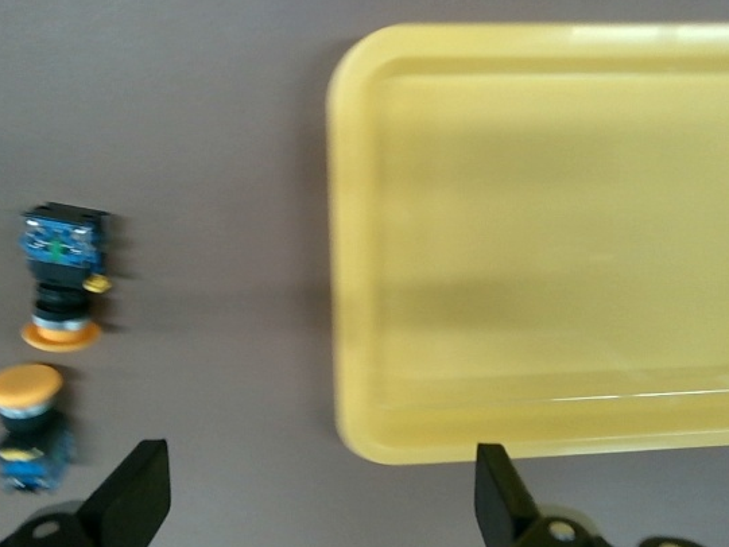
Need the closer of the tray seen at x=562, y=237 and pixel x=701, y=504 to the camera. The tray seen at x=562, y=237
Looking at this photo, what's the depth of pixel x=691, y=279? 340 mm
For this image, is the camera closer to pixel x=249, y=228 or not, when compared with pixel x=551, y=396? Yes
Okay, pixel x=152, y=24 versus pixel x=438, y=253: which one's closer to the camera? Pixel x=152, y=24
